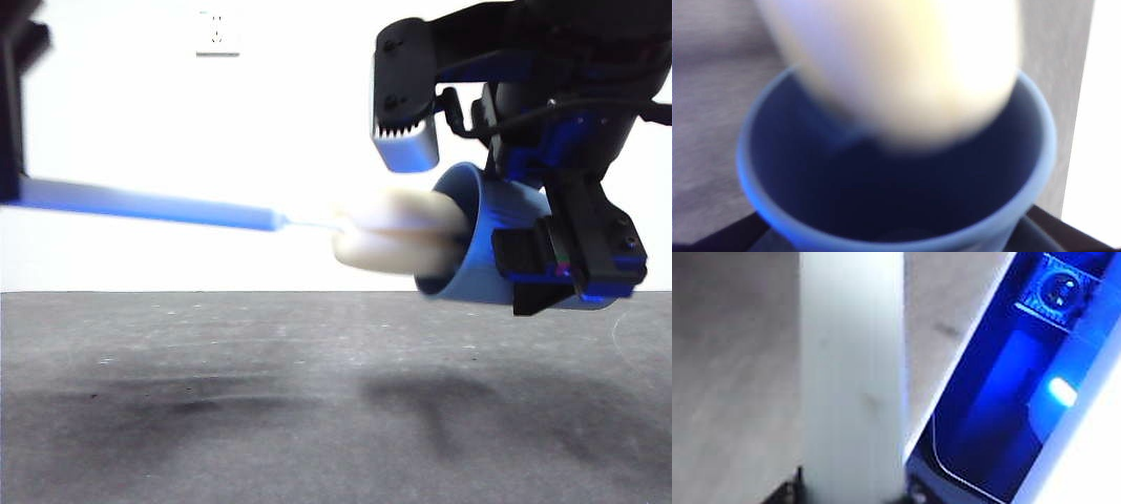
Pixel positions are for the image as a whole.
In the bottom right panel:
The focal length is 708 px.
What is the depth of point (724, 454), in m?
0.260
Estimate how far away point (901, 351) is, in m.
0.115
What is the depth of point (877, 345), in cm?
11.4
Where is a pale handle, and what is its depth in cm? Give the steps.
Position in the image: (849, 292)
Endpoints: (801, 355), (905, 355)
Size in pixels = 905 - 801 = 104 px
Real size ≈ 1.7 cm
Depth = focal length · real size / size in pixels = 708 · 1.7 / 104 = 11.6 cm
